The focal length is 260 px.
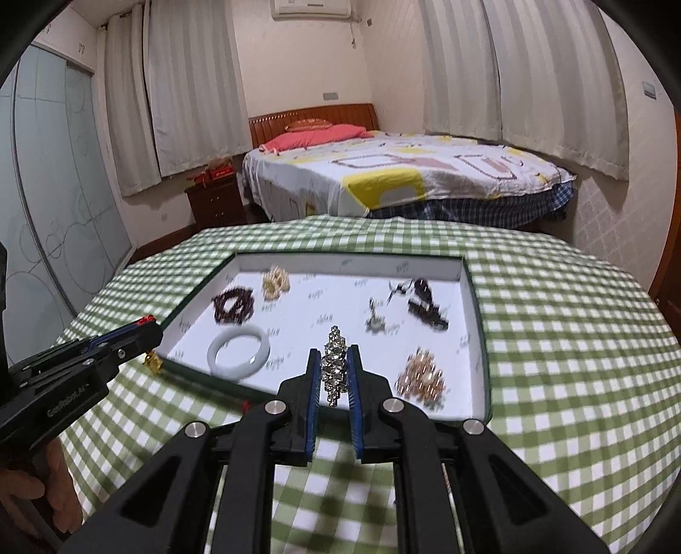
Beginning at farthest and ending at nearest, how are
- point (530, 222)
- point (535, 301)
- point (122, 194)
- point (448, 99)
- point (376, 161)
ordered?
point (122, 194) > point (448, 99) > point (530, 222) > point (376, 161) > point (535, 301)

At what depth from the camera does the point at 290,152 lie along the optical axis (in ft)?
5.327

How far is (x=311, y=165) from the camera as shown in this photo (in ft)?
2.535

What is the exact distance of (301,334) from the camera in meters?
0.270

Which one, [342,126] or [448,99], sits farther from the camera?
[342,126]

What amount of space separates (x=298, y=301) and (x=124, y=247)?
251.2cm

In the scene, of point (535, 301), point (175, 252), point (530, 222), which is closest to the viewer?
point (535, 301)

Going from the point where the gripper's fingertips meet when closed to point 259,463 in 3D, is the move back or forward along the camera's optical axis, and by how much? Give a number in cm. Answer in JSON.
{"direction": "back", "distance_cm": 7.4}

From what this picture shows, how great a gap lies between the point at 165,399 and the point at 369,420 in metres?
0.240

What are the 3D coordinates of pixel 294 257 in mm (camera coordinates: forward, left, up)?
(359, 53, 49)

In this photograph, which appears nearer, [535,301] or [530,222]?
[535,301]

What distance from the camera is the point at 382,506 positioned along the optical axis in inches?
4.94

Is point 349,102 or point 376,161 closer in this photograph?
point 376,161

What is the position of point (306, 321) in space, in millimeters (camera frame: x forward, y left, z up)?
(285, 28, -31)

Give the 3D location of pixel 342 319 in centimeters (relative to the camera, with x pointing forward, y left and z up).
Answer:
(27.8, -1.1, -2.9)

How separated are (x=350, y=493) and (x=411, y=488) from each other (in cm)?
12.6

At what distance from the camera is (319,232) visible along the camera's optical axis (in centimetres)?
49.0

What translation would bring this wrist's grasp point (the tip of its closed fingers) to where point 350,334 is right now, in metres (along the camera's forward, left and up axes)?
(0.131, -0.017, -0.005)

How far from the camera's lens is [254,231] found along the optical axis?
0.534 m

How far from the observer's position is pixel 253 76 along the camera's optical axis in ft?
5.923

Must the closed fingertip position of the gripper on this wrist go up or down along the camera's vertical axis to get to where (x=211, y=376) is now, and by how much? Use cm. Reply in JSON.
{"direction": "down", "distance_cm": 3.3}

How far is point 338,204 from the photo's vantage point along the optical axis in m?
0.577

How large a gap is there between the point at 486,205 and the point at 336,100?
2.385 metres

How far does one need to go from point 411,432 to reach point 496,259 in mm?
353

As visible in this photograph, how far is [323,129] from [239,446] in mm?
2401

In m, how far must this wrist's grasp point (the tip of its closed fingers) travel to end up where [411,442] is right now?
0.071

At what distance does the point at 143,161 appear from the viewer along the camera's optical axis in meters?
1.685
